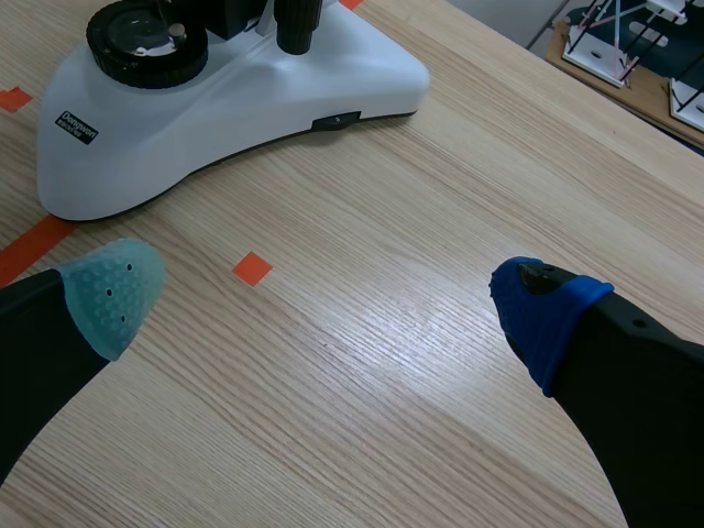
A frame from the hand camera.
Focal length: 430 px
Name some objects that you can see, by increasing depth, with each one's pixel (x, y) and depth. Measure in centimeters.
white microscope: [157, 92], 24.3 cm
orange tape piece: [36, 241], 26.2 cm
orange tape piece: [252, 268], 28.7 cm
orange tape piece: [12, 100], 30.1 cm
white metal stand: [593, 55], 104.2 cm

